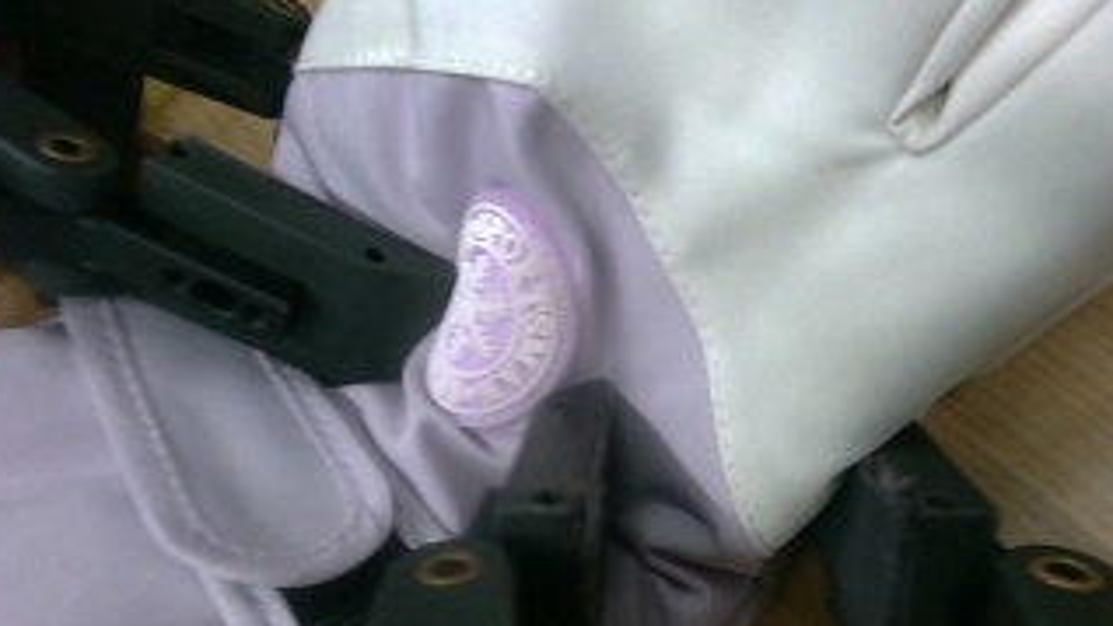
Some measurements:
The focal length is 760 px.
Query: Which way would a fan aimed from the glove near 768,201 at the round pale lilac badge near 505,337 push the air, right or left as seen by the camera?
Result: left
Query: Panning which way, left or right, would be a mistake if you want the glove near 768,201 centred in the shot?
Result: left
